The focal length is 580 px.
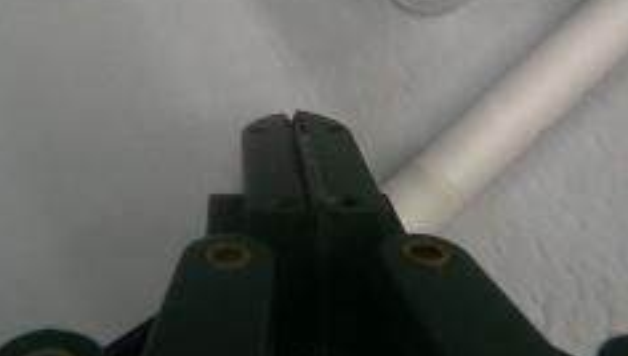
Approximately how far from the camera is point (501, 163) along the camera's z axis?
120 mm

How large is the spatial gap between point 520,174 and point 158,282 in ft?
0.249

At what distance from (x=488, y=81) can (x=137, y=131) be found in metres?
0.074

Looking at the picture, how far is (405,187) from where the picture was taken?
118 mm

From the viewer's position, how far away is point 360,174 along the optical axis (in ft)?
0.279

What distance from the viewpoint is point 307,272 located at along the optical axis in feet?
0.254

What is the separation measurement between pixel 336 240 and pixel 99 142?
0.068 meters

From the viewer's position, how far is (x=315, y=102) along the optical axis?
0.122 meters

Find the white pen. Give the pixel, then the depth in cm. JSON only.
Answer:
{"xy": [592, 33], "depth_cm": 12.3}

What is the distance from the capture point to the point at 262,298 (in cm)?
6.4

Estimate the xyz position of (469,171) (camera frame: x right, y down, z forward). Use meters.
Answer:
(0.030, -0.002, 0.120)

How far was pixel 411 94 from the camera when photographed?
0.401ft

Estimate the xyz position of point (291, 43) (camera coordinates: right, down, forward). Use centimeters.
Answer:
(-0.5, -2.9, 12.3)

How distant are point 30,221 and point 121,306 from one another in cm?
2.7

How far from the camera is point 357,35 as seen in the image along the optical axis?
12.4cm
